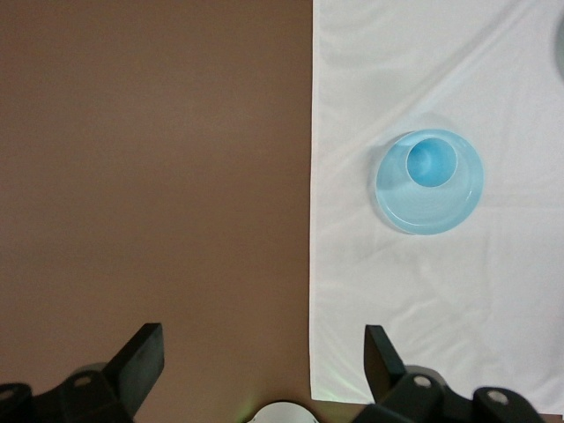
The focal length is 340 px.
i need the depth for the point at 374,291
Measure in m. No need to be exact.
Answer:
0.65 m
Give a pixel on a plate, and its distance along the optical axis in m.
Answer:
433,210, 0.61 m
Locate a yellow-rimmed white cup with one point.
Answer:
not found
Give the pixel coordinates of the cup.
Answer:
431,164
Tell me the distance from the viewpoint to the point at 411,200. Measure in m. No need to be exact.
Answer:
0.60 m
